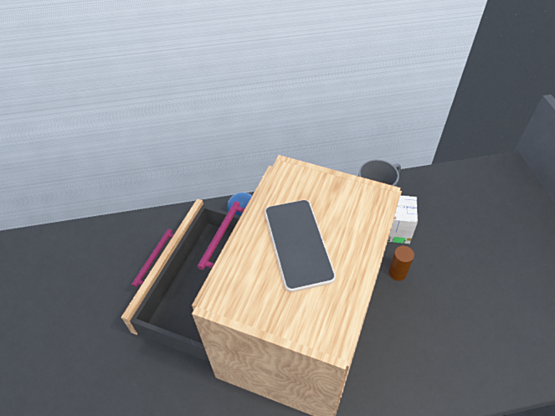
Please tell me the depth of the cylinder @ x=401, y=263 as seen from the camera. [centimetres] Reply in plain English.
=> The z-distance from the camera to the cylinder @ x=401, y=263 is 89.2 cm.
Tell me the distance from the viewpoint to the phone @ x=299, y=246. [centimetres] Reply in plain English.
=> The camera is separated from the phone @ x=299, y=246 by 68.5 cm.
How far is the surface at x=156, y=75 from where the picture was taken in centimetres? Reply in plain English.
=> The distance between the camera and the surface at x=156, y=75 comes out to 122.5 cm.
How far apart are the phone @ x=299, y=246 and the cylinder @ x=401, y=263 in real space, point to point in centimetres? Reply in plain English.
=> The segment joining the phone @ x=299, y=246 and the cylinder @ x=401, y=263 has a length of 29.5 cm.
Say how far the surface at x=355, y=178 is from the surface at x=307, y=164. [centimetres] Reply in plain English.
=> In the real scene, the surface at x=355, y=178 and the surface at x=307, y=164 are separated by 8.4 cm, point to point.
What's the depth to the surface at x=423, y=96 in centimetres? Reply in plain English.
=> The estimated depth of the surface at x=423, y=96 from the camera is 144.7 cm.
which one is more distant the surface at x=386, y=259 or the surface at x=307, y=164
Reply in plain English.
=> Of the surface at x=386, y=259 and the surface at x=307, y=164, the camera is farther from the surface at x=386, y=259.
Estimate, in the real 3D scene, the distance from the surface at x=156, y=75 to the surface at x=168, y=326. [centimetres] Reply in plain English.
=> Going straight from the surface at x=156, y=75 to the surface at x=168, y=326 covers 66.6 cm.
